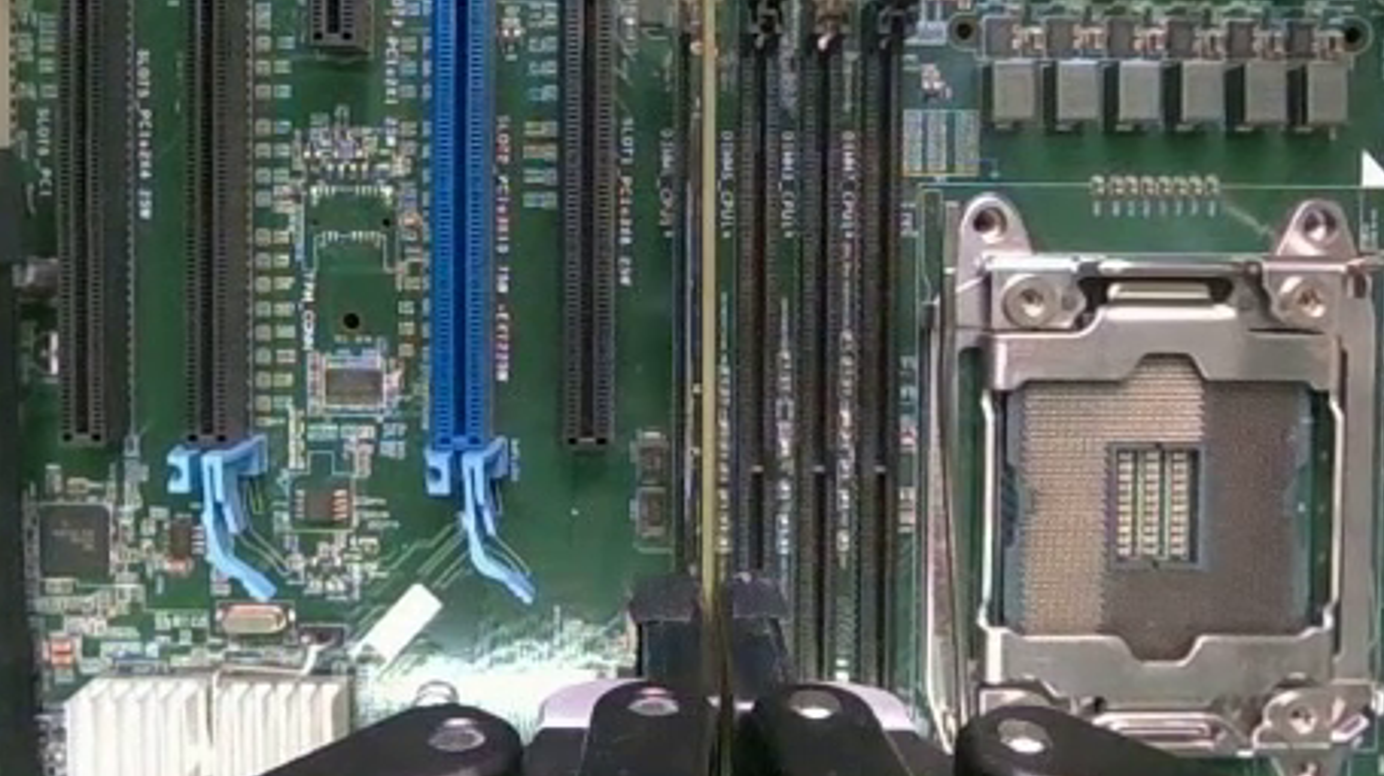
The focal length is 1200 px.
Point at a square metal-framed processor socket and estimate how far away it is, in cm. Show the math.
Location: (1166, 415)
Edge pixels: (973, 503), (1375, 493)
Span in the image = √((1375 − 973)² + (503 − 493)²) = 402 px
Real span ≈ 6.9 cm
Depth = focal length × real span / span in the image = 1200 × 6.9 / 402 = 20.6 cm
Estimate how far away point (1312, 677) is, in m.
0.20
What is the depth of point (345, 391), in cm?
20.1
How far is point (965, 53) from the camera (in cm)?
20.1
